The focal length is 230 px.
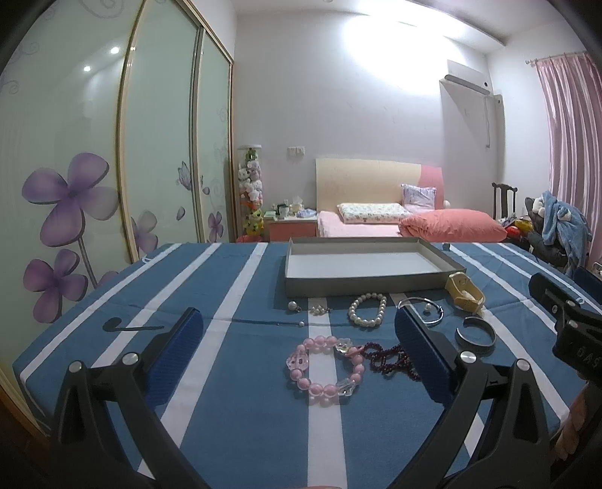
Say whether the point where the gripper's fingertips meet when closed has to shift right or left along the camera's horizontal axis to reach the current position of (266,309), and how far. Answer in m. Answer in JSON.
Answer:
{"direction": "left", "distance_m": 0.048}

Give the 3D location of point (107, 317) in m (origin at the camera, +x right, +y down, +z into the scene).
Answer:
(-0.314, 0.117, 0.264)

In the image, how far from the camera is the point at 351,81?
2.017 metres

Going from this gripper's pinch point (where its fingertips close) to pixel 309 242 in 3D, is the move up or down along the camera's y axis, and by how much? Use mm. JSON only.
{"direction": "up", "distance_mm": 41}

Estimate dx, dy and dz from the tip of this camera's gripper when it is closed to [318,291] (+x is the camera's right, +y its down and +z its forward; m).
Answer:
(0.028, 0.035, 0.217)

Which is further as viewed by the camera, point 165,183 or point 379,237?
point 165,183

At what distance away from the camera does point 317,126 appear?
7.191ft

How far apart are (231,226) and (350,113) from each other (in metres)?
1.757

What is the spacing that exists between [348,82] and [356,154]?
0.853m

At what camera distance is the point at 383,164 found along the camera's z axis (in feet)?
7.327

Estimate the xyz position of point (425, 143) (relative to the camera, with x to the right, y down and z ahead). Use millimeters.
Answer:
(1435, -1167, 2194)

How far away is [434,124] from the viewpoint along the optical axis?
6.945 feet

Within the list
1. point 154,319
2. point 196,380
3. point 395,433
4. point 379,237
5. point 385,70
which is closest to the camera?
point 395,433

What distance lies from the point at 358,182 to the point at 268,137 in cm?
104.9

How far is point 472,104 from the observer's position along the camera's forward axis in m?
1.976

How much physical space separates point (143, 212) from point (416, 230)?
1639mm

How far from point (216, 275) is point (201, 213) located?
1.338 m

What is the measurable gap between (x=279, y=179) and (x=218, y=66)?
1.382 metres

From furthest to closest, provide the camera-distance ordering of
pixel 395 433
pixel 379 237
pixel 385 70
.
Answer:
pixel 385 70, pixel 379 237, pixel 395 433

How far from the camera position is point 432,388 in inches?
2.48

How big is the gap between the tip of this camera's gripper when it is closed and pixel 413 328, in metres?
0.066

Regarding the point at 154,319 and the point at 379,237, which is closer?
the point at 154,319

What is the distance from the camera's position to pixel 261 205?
2307mm

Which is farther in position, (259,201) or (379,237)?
(259,201)

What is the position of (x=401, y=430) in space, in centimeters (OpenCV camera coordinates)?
(8.5, 15.6, 13.3)

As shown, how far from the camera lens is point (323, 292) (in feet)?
1.142

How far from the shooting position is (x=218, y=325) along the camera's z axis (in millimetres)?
283
